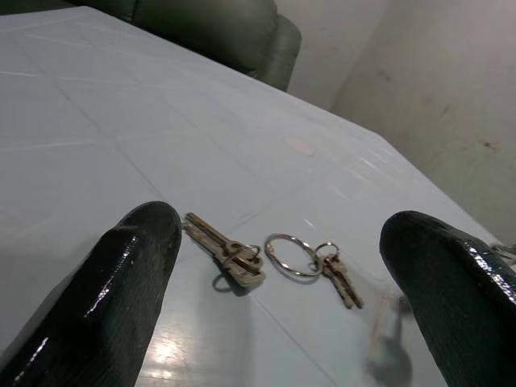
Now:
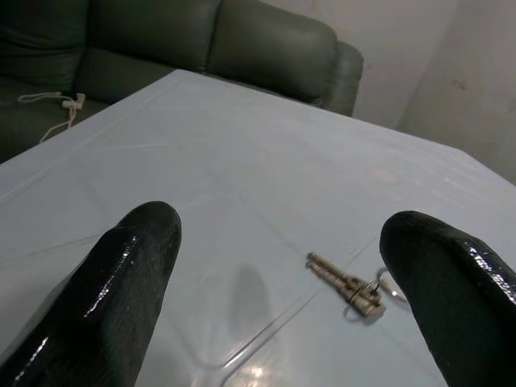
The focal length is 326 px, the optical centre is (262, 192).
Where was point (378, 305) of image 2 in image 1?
[257, 273]
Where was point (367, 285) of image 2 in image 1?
[247, 252]
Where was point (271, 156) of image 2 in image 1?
[176, 110]
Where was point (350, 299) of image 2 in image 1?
[224, 266]
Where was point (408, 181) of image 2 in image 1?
[323, 155]
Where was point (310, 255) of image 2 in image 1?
[187, 216]
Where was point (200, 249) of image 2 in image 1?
[36, 198]
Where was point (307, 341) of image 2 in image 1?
hidden
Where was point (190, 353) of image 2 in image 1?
out of view
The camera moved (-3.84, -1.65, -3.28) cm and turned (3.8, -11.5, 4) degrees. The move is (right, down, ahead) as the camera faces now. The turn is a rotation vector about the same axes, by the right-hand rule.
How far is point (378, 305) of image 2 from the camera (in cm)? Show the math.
Same point in image 1: (257, 273)
Lens distortion: small
Without the rotation = (257, 273) rotated by (-3.8, 11.5, -4) degrees = (330, 296)
Parallax in x = 330 - 378 = -48 px
Pixels from centre = 330 - 262 = 68 px
Depth = (focal length * move right - pixels from centre * move ahead) / parallax = (326 * (-3.84) - 68 * (-3.28)) / (-48) = (-1251.84 - (-223.04)) / (-48) = -1028.8 / (-48) = 21.4 cm
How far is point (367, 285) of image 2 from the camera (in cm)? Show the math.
Same point in image 1: (247, 252)
Lens distortion: small
Without the rotation = (247, 252) rotated by (-3.8, 11.5, -4) degrees = (318, 274)
Parallax in x = 318 - 367 = -49 px
Pixels from centre = 318 - 262 = 56 px
Depth = (focal length * move right - pixels from centre * move ahead) / parallax = (326 * (-3.84) - 56 * (-3.28)) / (-49) = (-1251.84 - (-183.68)) / (-49) = -1068.16 / (-49) = 21.8 cm
